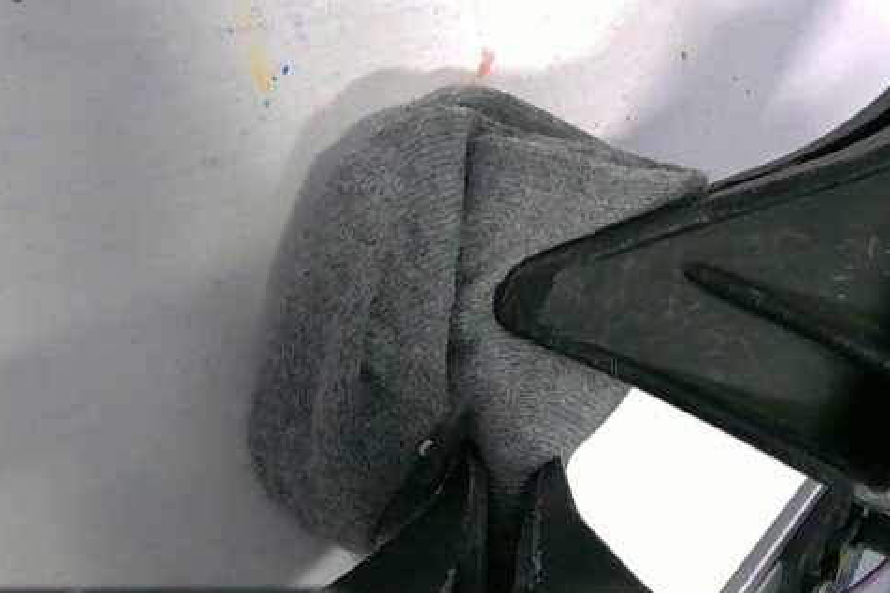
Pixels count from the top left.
Euclidean distance to the light grey sock at [389, 345] from fingertips (inches): 1.5
